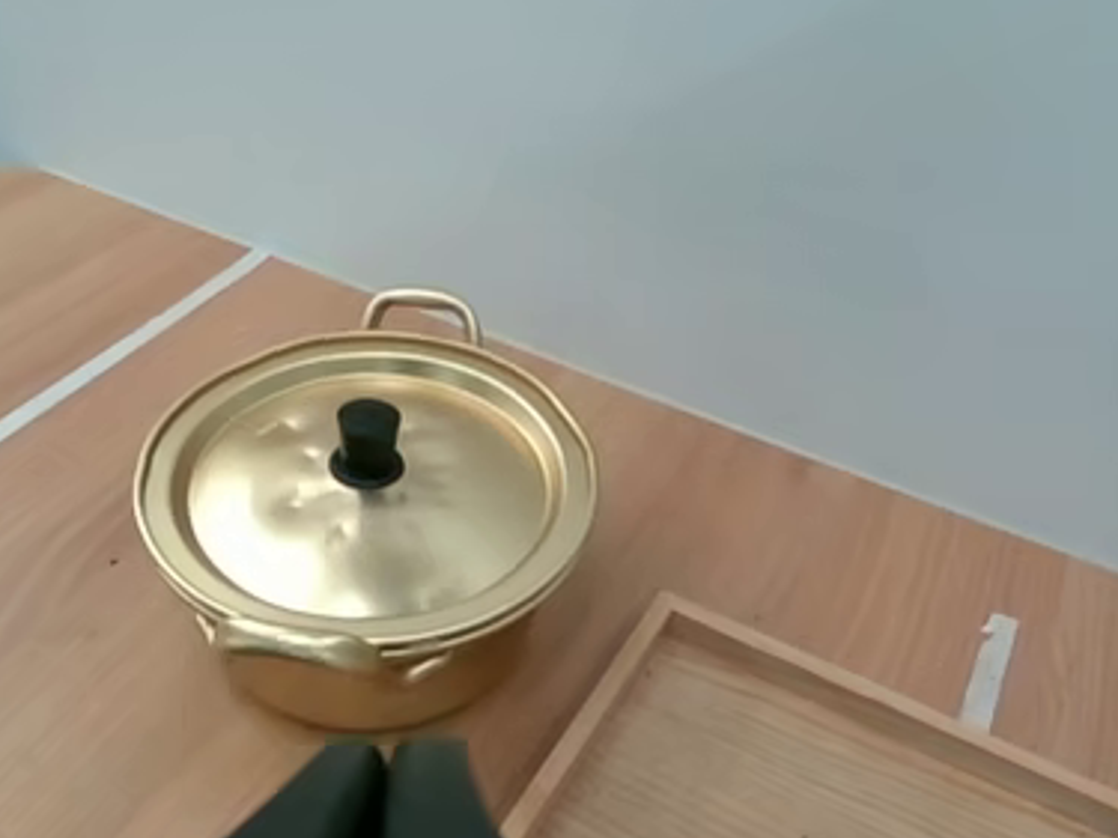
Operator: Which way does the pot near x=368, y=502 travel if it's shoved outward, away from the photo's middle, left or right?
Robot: left
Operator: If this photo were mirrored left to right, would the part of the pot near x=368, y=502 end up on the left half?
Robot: no
